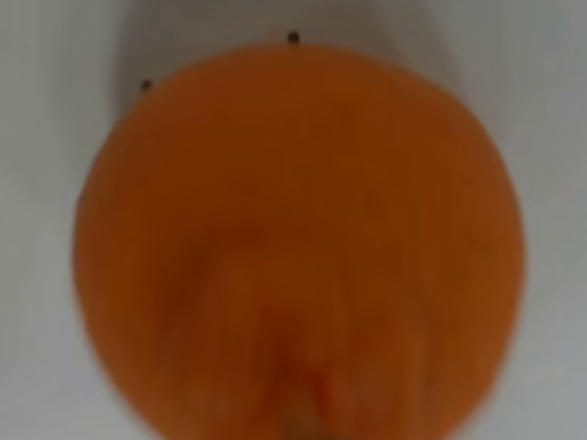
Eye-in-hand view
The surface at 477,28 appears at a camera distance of 8 inches.
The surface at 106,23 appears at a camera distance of 8 inches.
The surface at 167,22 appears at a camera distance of 8 inches.
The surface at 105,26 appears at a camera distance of 8 inches.
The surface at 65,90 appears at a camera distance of 8 inches.
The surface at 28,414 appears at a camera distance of 9 inches.
